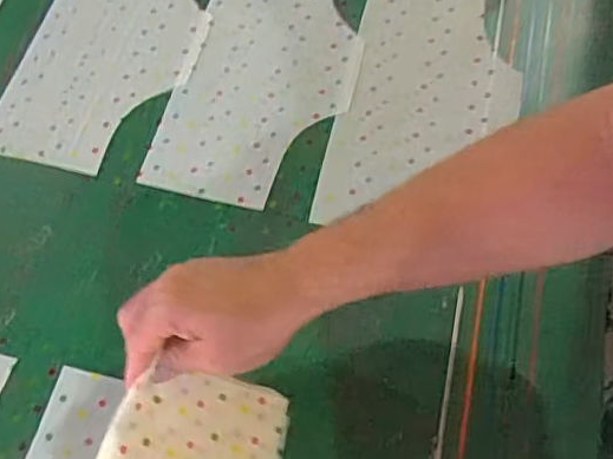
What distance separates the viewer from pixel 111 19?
69.8 cm

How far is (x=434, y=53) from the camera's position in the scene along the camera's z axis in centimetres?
68.9

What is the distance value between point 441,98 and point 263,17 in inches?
7.94

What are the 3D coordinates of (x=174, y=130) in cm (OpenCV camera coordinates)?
(-12.6, -9.5, 64.6)

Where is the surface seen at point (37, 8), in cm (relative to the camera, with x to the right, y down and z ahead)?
(-28.5, -23.4, 71.0)

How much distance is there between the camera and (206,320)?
1.470ft

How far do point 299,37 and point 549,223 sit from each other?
0.356m

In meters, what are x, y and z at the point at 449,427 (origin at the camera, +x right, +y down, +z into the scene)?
(0.108, 0.150, 0.528)

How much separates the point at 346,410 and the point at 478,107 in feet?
1.043

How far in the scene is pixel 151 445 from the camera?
48.4 cm

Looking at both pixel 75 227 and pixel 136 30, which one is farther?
pixel 136 30

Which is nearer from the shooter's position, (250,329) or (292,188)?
(250,329)

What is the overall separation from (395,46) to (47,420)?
1.537 feet

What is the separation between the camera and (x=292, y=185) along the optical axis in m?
0.616

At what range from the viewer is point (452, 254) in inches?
17.74

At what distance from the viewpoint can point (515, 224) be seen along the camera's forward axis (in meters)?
0.441

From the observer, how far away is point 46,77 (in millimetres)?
669

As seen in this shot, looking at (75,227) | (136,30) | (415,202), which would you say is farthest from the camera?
(136,30)

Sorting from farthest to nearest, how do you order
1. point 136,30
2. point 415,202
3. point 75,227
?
point 136,30 > point 75,227 > point 415,202

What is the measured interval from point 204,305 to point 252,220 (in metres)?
0.168

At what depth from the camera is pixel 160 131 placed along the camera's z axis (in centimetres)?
64.6

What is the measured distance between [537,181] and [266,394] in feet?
0.842

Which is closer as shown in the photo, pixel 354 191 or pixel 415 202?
pixel 415 202
